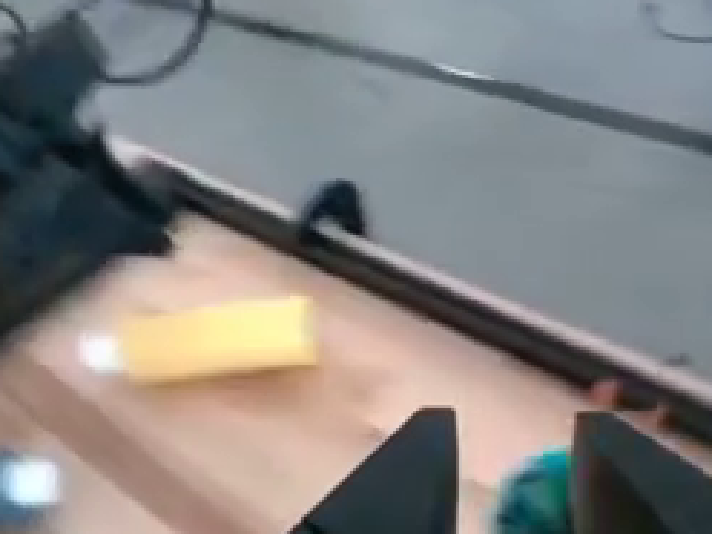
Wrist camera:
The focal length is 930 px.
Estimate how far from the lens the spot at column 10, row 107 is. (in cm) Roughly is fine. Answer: The depth is 51 cm.
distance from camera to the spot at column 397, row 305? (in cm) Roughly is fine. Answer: 70 cm, roughly.
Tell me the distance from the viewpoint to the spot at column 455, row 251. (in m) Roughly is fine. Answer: 2.09 m or so.
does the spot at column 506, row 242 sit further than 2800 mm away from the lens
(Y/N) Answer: N
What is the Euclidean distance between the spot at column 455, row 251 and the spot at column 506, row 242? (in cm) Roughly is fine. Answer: Looks like 12 cm.
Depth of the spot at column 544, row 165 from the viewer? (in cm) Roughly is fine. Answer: About 228 cm from the camera.
